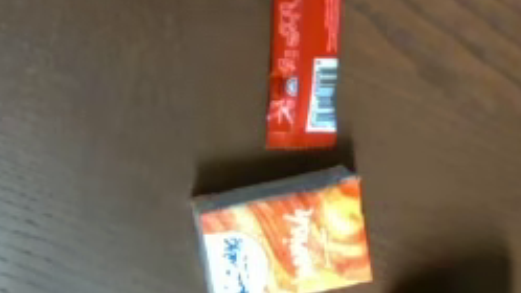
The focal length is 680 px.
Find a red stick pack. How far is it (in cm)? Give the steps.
Pixel: (291, 107)
Endpoints: (274, 5), (340, 8)
Span in the image = √((340 − 274)² + (8 − 5)²) = 66 px
Physical span ≈ 2.9 cm
Depth = focal length × physical span ÷ span in the image = 680 × 2.9 ÷ 66 = 29.9 cm
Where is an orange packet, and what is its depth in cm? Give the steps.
Pixel: (281, 231)
Endpoints: (204, 260), (363, 225)
Span in the image = √((363 − 204)² + (260 − 225)²) = 163 px
Physical span ≈ 7.2 cm
Depth = focal length × physical span ÷ span in the image = 680 × 7.2 ÷ 163 = 30.0 cm
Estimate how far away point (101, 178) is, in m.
0.306
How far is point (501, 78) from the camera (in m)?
0.324
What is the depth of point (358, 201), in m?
0.297
